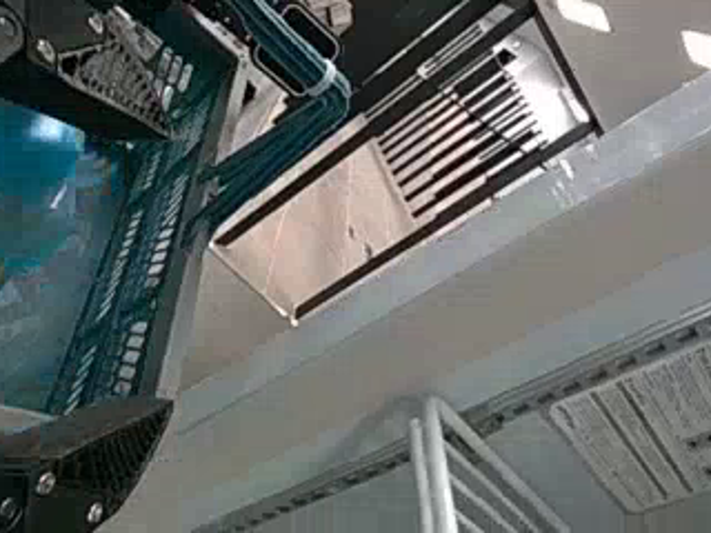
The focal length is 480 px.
Q1. From where the camera sits, does pixel [701, 494] lie nearer than pixel [454, 145]?
A1. Yes

Q2. Determine whether pixel [527, 451] is located at a distance greater than 20 cm from the camera.
A2. Yes

Q3. Is the distance from the camera to pixel [387, 343] smaller than the distance from the camera to pixel [352, 483]?
A3. Yes

Q4. How far off is pixel [505, 276] from whoever took this picture? Use cm. Use a full sentence.
A4. As far as I can tell, pixel [505, 276] is 21.9 cm from the camera.

